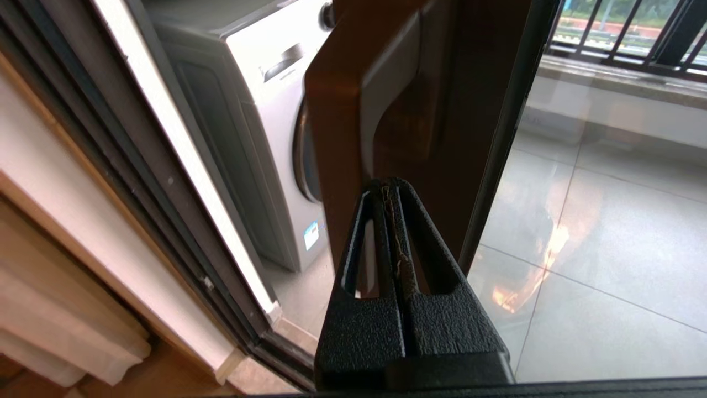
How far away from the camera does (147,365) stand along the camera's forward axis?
109.1 cm

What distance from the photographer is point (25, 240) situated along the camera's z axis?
2.481ft

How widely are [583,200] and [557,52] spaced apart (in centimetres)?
83.3

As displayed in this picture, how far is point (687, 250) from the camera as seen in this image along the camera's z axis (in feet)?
4.42

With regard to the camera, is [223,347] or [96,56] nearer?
[96,56]

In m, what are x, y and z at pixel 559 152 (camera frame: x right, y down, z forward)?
(1.005, -0.239, 1.730)

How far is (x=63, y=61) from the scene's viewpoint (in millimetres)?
408

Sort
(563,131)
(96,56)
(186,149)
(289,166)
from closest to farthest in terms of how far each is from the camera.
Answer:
(96,56)
(186,149)
(289,166)
(563,131)

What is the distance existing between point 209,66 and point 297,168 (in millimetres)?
309

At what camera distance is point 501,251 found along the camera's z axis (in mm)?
1379

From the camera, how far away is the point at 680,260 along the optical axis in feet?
4.33

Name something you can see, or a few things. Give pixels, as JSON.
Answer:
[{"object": "bar handle", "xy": [387, 94]}]

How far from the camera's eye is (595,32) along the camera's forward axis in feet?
5.77

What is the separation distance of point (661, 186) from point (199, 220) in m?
1.87

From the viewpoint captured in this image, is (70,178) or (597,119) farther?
(597,119)

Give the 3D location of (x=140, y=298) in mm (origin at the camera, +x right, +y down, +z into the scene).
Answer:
(-419, 188, 686)

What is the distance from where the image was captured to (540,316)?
3.936ft

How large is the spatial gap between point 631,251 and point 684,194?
1.468 feet
